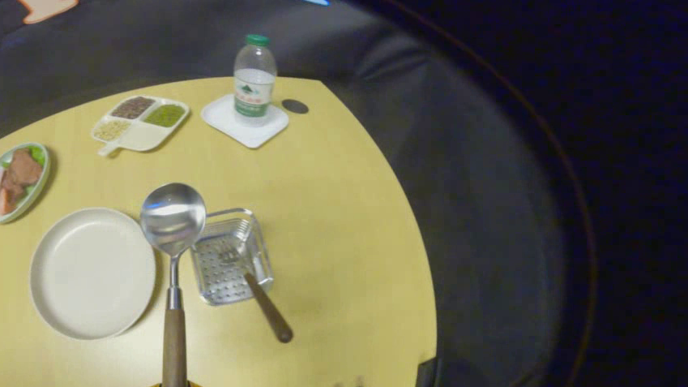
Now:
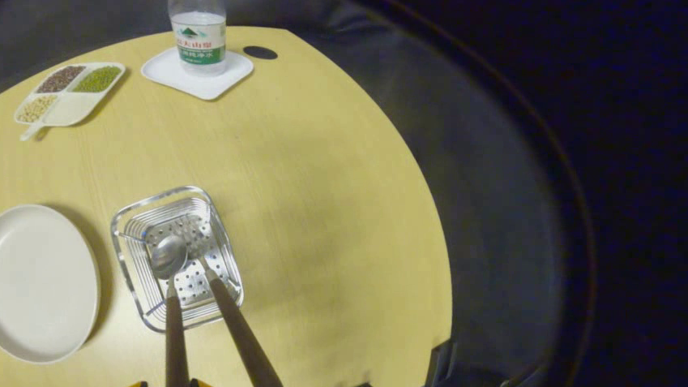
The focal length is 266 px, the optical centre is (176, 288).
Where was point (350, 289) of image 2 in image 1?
[349, 304]
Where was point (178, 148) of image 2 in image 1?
[228, 184]
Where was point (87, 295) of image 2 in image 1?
[143, 287]
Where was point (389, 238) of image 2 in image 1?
[382, 267]
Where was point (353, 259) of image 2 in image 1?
[352, 281]
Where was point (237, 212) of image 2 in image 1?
[267, 237]
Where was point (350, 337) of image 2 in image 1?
[347, 344]
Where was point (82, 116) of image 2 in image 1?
[152, 145]
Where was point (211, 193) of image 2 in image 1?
[256, 218]
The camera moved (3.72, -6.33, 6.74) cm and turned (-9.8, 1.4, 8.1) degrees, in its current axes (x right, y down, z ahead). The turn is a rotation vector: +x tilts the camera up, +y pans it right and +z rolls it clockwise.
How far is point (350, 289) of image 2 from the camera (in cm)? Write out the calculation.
In image 1: (349, 304)
Lens distortion: too large to triangulate
Estimated depth ≈ 25.2 cm
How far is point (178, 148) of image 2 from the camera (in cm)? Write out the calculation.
In image 1: (228, 184)
Lens distortion: too large to triangulate
Estimated depth ≈ 26.4 cm
